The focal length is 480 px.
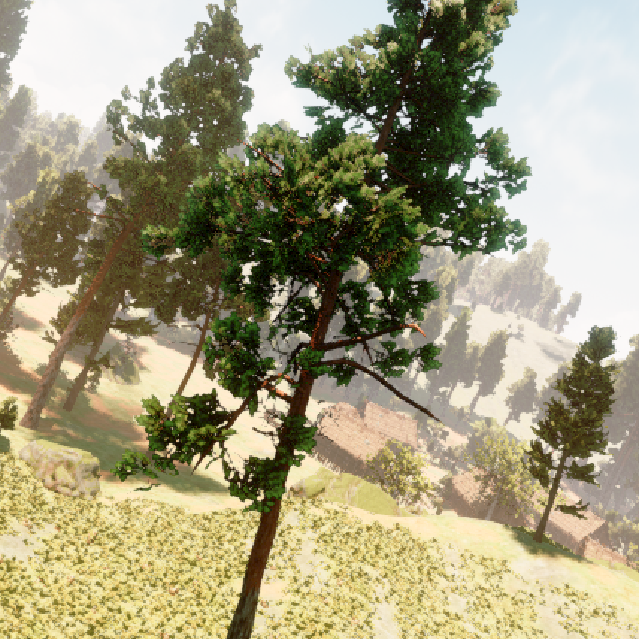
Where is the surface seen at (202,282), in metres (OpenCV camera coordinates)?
(-11.94, -4.02, 47.49)

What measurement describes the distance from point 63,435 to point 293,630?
1259 inches

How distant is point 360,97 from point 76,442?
4293cm

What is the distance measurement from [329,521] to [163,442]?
2616cm

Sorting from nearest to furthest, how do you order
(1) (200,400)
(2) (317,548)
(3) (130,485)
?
(1) (200,400)
(2) (317,548)
(3) (130,485)

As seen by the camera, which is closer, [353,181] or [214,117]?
[353,181]

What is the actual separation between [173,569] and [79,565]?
16.6 ft

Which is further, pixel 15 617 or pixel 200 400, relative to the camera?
pixel 15 617

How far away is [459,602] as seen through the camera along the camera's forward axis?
3168 centimetres

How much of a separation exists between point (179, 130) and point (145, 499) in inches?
1159

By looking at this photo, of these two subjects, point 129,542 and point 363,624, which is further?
point 129,542

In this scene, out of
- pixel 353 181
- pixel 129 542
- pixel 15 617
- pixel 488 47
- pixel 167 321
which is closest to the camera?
pixel 353 181

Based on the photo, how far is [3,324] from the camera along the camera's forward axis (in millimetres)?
59461

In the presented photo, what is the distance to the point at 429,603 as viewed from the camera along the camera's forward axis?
99.5 feet

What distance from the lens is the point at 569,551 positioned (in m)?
41.1

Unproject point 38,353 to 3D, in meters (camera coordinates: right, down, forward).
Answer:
(-41.81, 4.52, 69.26)

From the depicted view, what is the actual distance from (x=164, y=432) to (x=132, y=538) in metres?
22.6

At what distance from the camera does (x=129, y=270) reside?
157 ft

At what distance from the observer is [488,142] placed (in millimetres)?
11962

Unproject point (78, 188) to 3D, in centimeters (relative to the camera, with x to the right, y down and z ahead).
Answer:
(-2777, -1527, 5193)

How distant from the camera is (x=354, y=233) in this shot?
1077 centimetres

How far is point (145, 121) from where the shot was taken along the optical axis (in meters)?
40.2

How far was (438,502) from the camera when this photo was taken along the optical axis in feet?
249
